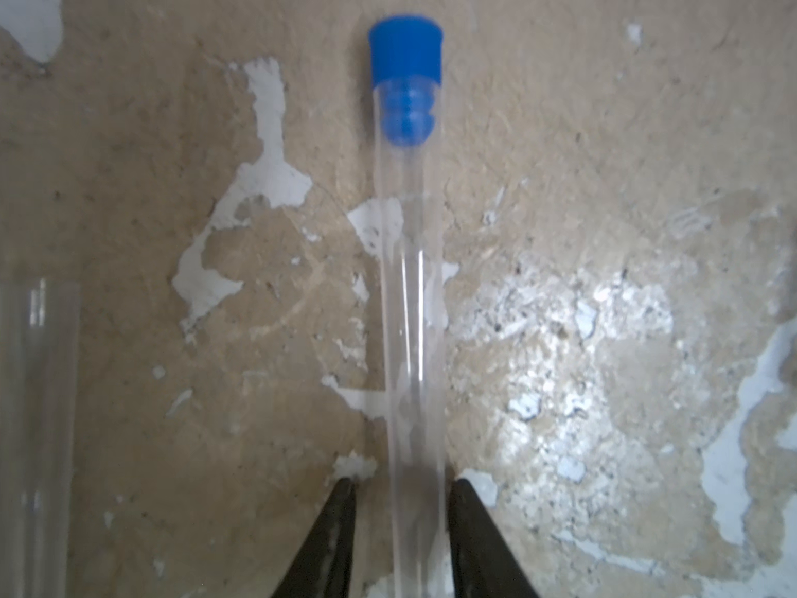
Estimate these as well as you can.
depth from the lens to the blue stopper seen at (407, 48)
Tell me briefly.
72 mm, roughly.
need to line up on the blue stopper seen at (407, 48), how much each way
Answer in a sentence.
Correction is 1 mm right and 100 mm up.
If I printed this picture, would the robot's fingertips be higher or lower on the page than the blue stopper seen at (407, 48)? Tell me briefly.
In the picture, the robot's fingertips appear lower than the blue stopper seen at (407, 48).
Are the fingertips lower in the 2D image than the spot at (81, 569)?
No.
